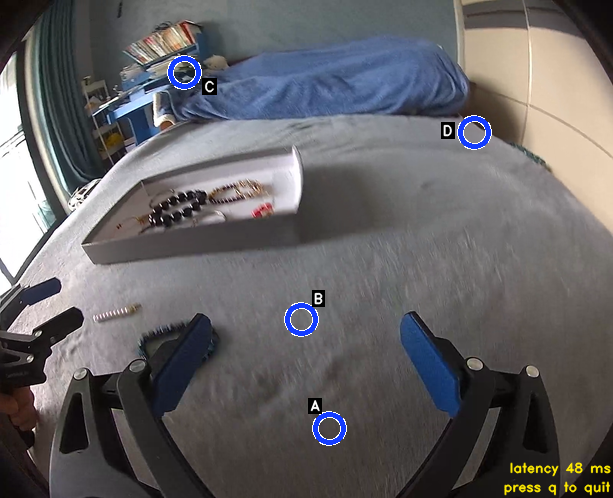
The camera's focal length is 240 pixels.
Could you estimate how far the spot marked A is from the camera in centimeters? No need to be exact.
10 cm
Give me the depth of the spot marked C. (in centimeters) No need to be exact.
91 cm
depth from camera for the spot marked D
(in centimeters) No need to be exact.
55 cm
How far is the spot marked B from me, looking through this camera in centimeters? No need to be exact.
16 cm
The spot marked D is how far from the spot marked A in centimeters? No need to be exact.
86 cm
